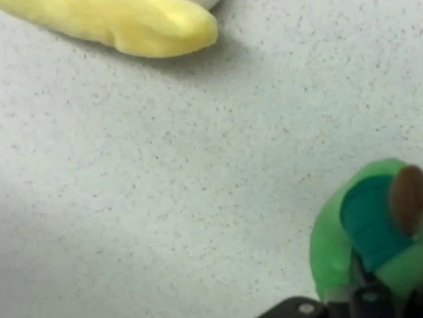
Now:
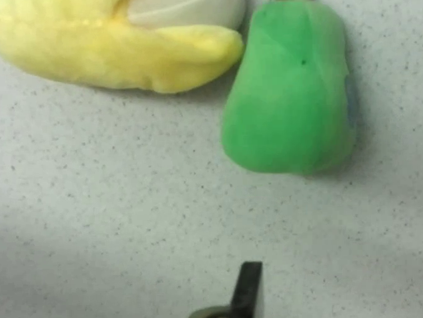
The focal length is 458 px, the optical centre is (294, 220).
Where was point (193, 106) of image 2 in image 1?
[157, 72]
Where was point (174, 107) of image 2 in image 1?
[138, 69]
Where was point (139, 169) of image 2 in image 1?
[92, 130]
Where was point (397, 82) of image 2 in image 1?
[366, 79]
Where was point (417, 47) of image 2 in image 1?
[391, 47]
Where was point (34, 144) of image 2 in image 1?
out of view
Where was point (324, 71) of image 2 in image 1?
moved
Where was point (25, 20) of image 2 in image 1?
out of view
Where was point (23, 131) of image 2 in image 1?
out of view
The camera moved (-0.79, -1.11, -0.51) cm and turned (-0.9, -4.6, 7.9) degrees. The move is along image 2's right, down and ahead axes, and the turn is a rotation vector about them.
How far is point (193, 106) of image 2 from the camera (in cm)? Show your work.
Match in image 1: (157, 72)
Lens distortion: small
Without the rotation = (157, 72) rotated by (0.9, 4.6, -7.9) degrees = (177, 85)
Parallax in y = 85 - 106 = -21 px
Pixels from centre = 85 - 220 = -135 px
Depth = (focal length * move down - pixels from centre * move ahead) / parallax = (458 * (-1.11) - (-135) * (-0.51)) / (-21) = (-508.38 - 68.85) / (-21) = -577.23 / (-21) = 27.5 cm
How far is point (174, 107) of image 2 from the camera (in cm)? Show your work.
Match in image 1: (138, 69)
Lens distortion: small
Without the rotation = (138, 69) rotated by (0.9, 4.6, -7.9) degrees = (158, 85)
Parallax in y = 85 - 107 = -22 px
Pixels from centre = 85 - 220 = -135 px
Depth = (focal length * move down - pixels from centre * move ahead) / parallax = (458 * (-1.11) - (-135) * (-0.51)) / (-22) = (-508.38 - 68.85) / (-22) = -577.23 / (-22) = 26.2 cm
